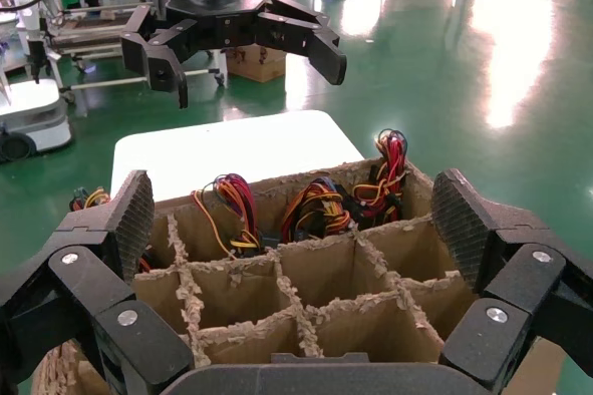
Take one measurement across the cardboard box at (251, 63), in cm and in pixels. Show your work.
Actual size: about 47.8 cm
Edges: (227, 63), (285, 63)
Size in the image = 285 - 227 = 58 px
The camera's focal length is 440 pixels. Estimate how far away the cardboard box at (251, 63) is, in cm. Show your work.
Distance = focal length * actual size / size in the image = 440 * 47.8 / 58 = 362.6 cm
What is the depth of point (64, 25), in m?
2.981
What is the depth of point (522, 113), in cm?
270.2
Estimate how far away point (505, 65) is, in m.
3.357
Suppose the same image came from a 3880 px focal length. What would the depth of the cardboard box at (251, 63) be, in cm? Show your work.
Distance = focal length * actual size / size in the image = 3880 * 47.8 / 58 = 3197.7 cm
